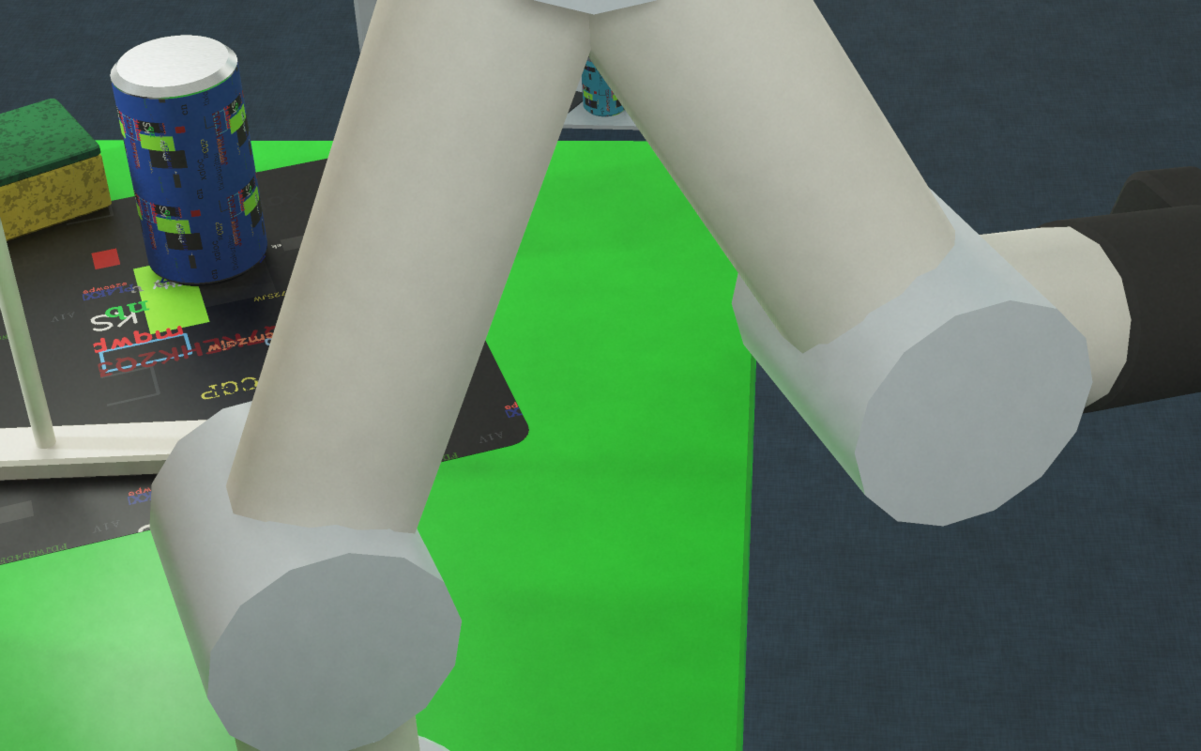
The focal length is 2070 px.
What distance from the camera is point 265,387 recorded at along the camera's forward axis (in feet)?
2.116

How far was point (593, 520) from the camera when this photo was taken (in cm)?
95.2

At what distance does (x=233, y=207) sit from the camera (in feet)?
3.625

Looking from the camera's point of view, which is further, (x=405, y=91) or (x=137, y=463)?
(x=137, y=463)

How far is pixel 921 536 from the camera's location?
225.2 centimetres

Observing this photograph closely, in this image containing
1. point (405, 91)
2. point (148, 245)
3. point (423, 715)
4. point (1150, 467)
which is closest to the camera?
point (405, 91)

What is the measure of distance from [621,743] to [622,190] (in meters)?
0.437

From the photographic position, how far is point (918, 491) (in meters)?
0.648

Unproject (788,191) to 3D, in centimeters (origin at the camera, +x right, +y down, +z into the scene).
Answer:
(5.5, -5.4, 60.7)

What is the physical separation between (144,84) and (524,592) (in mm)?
348

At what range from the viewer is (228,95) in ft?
3.525

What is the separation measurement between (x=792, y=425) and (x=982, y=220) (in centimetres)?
52.4

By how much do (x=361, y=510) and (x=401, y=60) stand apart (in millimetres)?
144

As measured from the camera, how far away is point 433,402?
0.633 m

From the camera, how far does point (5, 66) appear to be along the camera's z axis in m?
3.271

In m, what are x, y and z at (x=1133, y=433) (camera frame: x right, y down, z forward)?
(0.615, 0.066, 2.383)

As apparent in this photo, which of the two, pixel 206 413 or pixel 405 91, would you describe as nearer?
pixel 405 91
